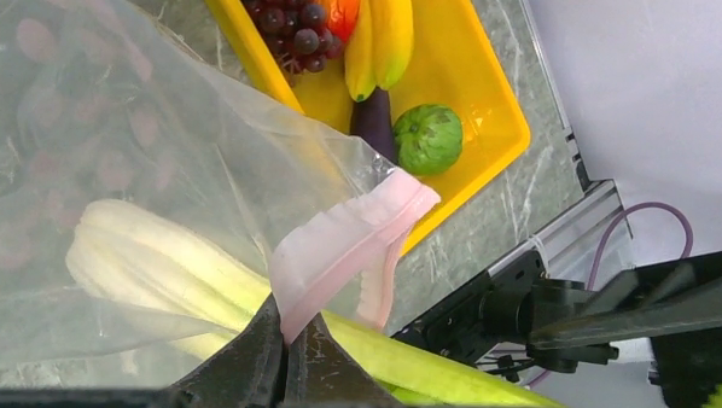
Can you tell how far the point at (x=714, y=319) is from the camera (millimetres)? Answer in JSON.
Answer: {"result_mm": 176}
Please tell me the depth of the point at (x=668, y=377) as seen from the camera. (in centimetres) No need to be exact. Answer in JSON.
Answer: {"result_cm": 22}
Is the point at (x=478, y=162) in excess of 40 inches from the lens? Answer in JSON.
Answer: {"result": false}
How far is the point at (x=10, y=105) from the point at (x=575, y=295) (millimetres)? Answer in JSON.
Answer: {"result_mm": 508}
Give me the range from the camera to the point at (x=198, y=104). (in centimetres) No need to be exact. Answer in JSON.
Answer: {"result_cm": 42}
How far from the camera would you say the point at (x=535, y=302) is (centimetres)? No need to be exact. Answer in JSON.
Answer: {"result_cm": 52}
